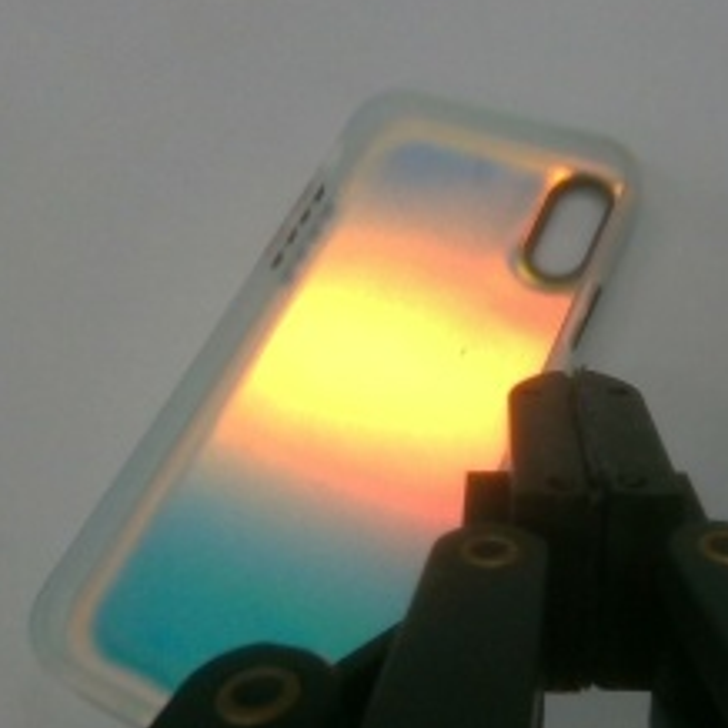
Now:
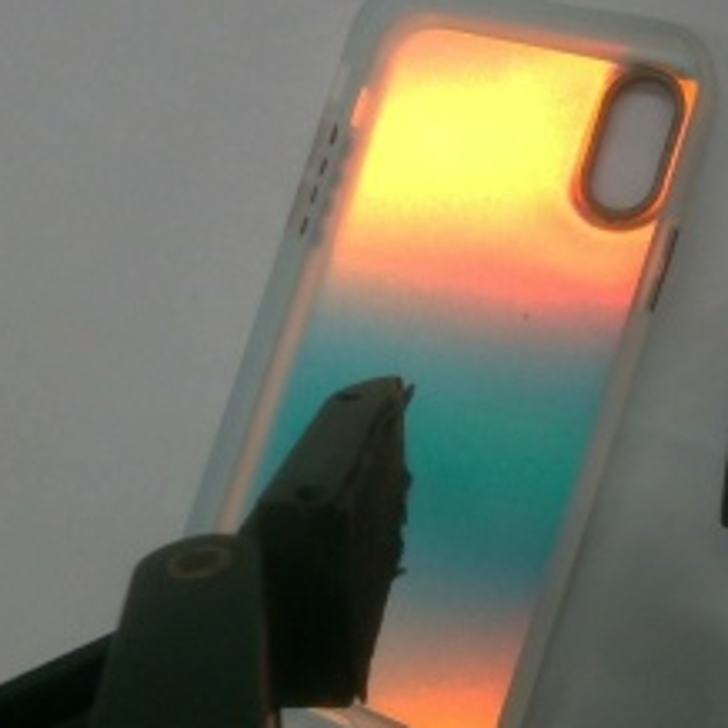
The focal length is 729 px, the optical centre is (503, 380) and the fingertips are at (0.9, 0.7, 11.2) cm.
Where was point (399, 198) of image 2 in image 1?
[363, 251]
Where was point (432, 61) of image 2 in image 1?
[412, 154]
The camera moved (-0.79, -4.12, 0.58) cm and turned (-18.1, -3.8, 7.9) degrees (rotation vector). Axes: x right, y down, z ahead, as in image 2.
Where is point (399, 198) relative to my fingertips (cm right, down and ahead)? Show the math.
Same point in image 1: (363, 251)
Lens distortion: small
Without the rotation = (363, 251) rotated by (18.1, 3.8, -7.9) degrees = (365, 15)
Disparity in y = 15 - 198 = -183 px
Pixels from centre = 15 - 380 = -365 px
Depth = (focal length * move down - pixels from centre * move ahead) / disparity = (729 * (-4.12) - (-365) * 0.58) / (-183) = (-3003.48 - (-211.7)) / (-183) = -2791.78 / (-183) = 15.3 cm
Right of the camera = (x - centre x) * depth / focal length = (399 - 503) * 15.3 / 729 = -2.2 cm
Down from the camera = (y - centre y) * depth / focal length = (198 - 380) * 15.3 / 729 = -3.8 cm
From the fingertips = (right, down, depth) - fingertips = (-2.2, -3.8, 15.3) - (0.9, 0.7, 11.2) = (-3.1, -4.5, 4.1) cm
Between the fingers? no
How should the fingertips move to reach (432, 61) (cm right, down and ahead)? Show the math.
Same point in image 1: (412, 154)
Lens distortion: small
Without the rotation = (412, 154) rotated by (18.1, 3.8, -7.9) degrees = (398, -118)
Disparity in y = -118 - 61 = -179 px
Pixels from centre = -118 - 380 = -498 px
Depth = (focal length * move down - pixels from centre * move ahead) / disparity = (729 * (-4.12) - (-498) * 0.58) / (-179) = (-3003.48 - (-288.84)) / (-179) = -2714.64 / (-179) = 15.2 cm
Right of the camera = (x - centre x) * depth / focal length = (432 - 503) * 15.2 / 729 = -1.5 cm
Down from the camera = (y - centre y) * depth / focal length = (61 - 380) * 15.2 / 729 = -6.7 cm
From the fingertips = (right, down, depth) - fingertips = (-1.5, -6.7, 15.2) - (0.9, 0.7, 11.2) = (-2.4, -7.4, 4.0) cm
Between the fingers? no
